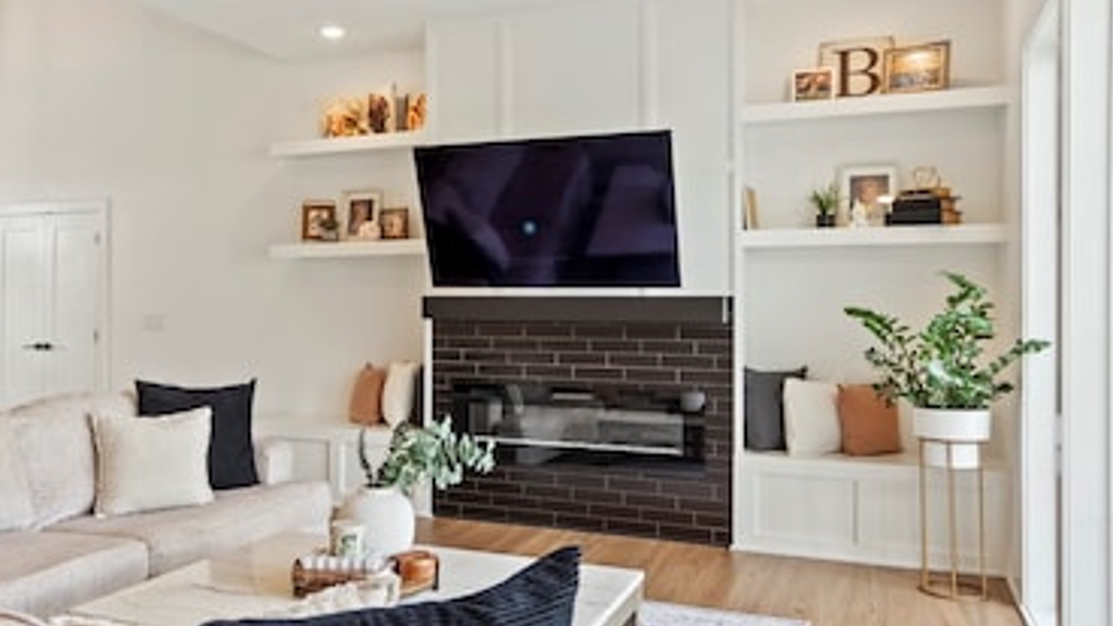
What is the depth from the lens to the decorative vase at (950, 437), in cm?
375.4
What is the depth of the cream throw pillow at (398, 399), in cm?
552.7
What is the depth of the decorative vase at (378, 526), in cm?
263.3
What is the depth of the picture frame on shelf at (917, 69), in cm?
458.2
